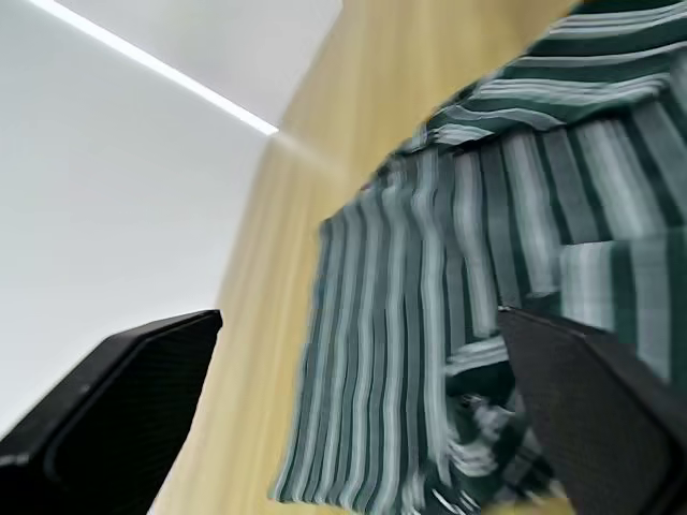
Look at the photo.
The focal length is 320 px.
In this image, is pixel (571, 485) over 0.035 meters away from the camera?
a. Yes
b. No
a
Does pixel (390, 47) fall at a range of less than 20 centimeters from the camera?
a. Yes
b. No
b
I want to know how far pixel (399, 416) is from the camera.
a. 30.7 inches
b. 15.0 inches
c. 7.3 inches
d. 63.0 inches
c
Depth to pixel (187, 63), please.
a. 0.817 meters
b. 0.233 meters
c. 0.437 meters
a
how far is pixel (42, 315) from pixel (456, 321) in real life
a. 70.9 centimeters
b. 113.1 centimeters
a
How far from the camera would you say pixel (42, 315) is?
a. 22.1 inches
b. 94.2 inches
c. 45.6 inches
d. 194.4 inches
a
